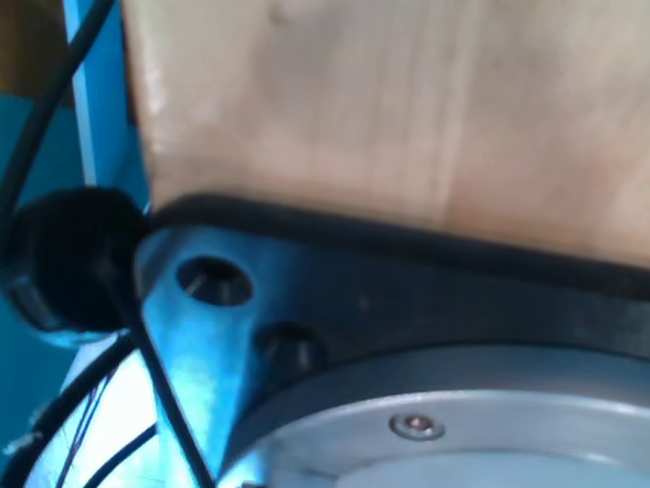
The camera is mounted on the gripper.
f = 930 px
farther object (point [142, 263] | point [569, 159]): point [142, 263]
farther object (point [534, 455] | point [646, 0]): point [534, 455]
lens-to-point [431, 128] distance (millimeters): 121
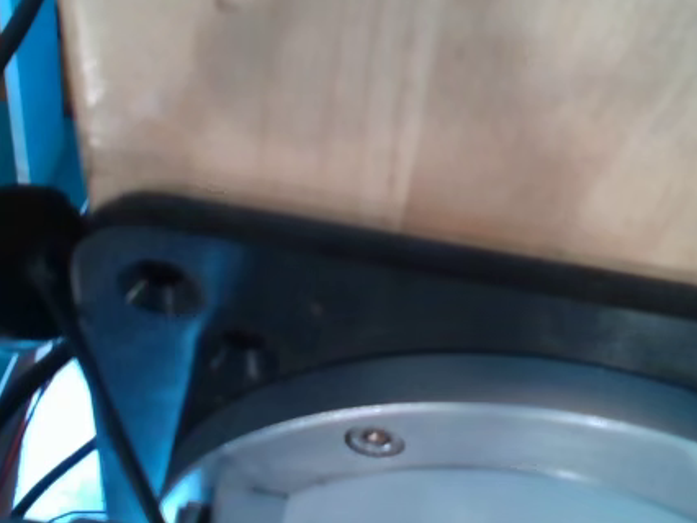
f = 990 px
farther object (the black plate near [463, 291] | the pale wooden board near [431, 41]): black plate
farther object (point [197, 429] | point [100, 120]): point [197, 429]
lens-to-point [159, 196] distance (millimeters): 135
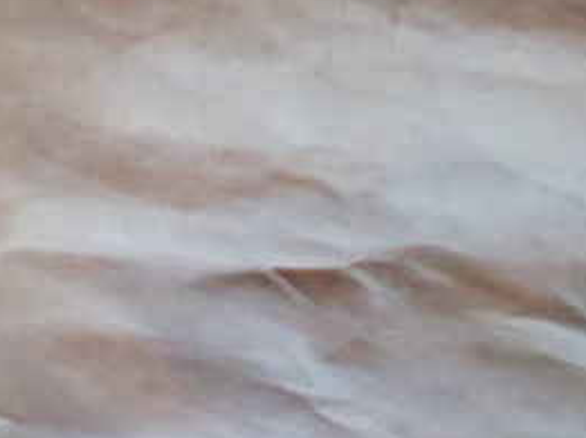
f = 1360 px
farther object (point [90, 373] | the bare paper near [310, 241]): point [90, 373]
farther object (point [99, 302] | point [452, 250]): point [99, 302]
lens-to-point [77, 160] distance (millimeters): 260
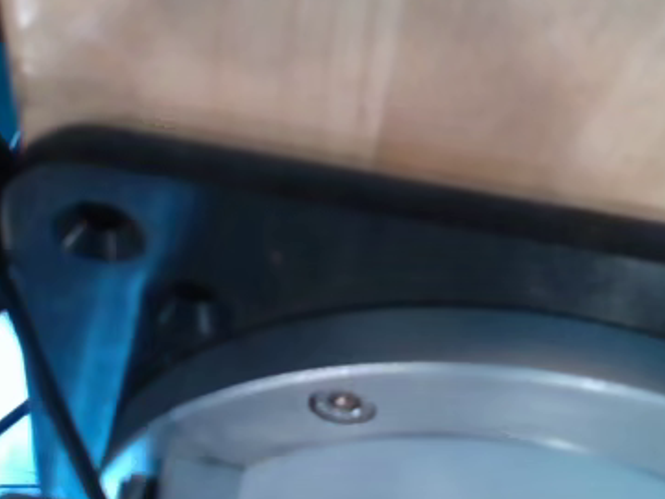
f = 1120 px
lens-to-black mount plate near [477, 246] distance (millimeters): 134
